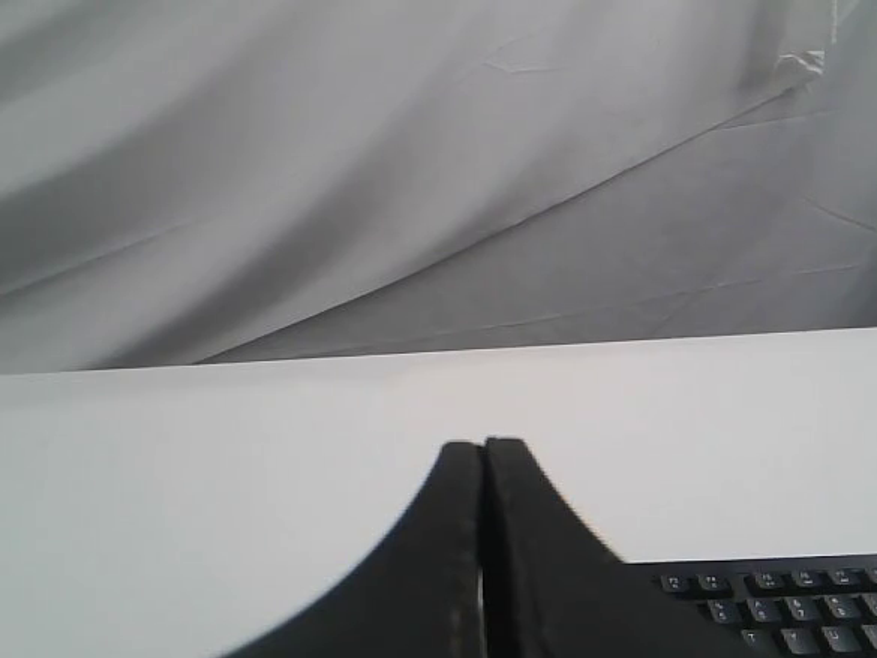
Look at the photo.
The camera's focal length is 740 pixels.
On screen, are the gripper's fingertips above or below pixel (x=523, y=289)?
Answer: below
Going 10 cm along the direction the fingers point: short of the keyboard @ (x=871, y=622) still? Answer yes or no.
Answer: no
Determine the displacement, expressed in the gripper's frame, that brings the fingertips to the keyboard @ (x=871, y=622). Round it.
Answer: right by 12 cm, then down by 10 cm, then forward by 8 cm
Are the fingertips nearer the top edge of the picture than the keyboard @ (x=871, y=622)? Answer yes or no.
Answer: yes
